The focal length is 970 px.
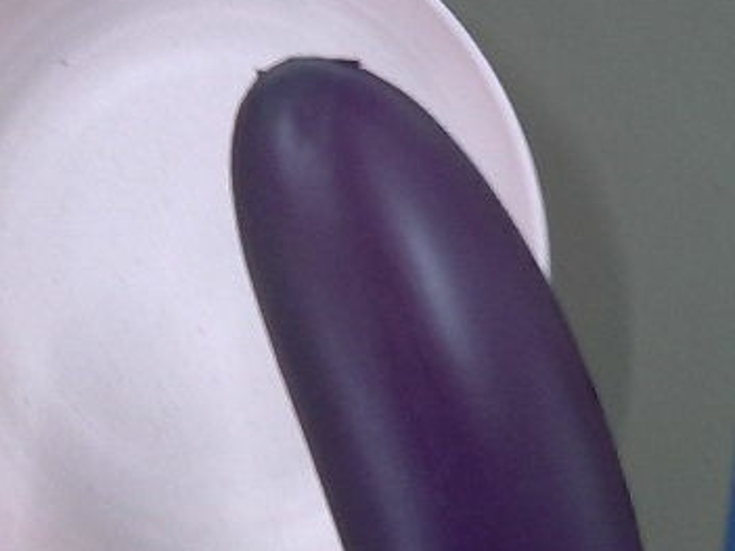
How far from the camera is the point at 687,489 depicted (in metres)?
0.28

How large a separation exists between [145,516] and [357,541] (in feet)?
0.58

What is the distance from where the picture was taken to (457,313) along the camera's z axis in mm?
136

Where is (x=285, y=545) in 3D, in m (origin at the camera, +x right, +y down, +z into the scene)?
(-0.024, 0.081, 0.298)

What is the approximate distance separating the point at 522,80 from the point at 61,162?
14.3cm

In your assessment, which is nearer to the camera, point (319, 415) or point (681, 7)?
point (319, 415)

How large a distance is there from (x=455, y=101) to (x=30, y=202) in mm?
135

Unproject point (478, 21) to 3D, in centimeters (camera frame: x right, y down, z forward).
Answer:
(3.3, -7.6, 28.9)

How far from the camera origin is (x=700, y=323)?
0.906 ft

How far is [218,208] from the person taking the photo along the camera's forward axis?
0.975ft

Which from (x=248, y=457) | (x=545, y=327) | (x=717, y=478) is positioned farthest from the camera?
(x=248, y=457)

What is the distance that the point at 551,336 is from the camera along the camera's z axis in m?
0.14

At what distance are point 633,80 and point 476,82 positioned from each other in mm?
47

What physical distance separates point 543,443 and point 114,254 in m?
0.20

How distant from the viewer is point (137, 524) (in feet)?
1.00

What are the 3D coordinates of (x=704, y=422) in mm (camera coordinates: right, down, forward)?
(98, 43, 276)

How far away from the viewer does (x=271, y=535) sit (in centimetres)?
29.8

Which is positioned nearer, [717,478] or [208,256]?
[717,478]

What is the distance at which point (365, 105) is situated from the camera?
15.0 cm

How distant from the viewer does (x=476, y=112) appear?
0.925 ft

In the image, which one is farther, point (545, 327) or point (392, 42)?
point (392, 42)

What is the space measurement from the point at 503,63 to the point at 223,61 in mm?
85

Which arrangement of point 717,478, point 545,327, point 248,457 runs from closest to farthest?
point 545,327
point 717,478
point 248,457
